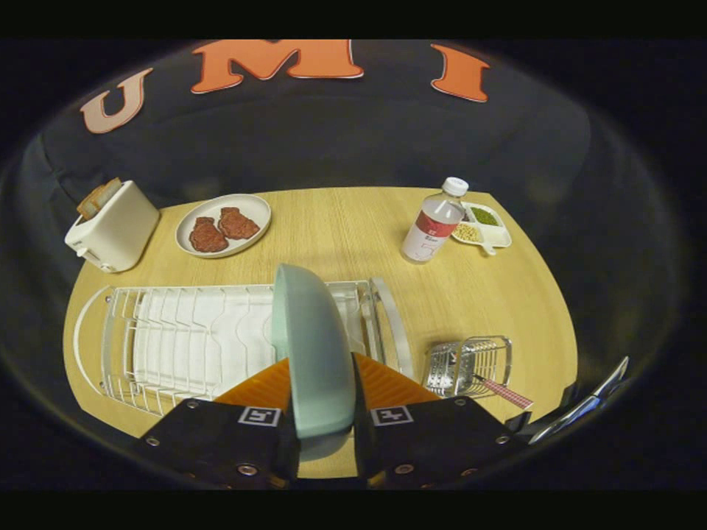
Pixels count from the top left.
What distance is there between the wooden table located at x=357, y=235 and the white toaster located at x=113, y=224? 47.4 cm
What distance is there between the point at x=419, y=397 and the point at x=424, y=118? 54.9 cm
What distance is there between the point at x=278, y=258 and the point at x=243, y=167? 26.3 cm
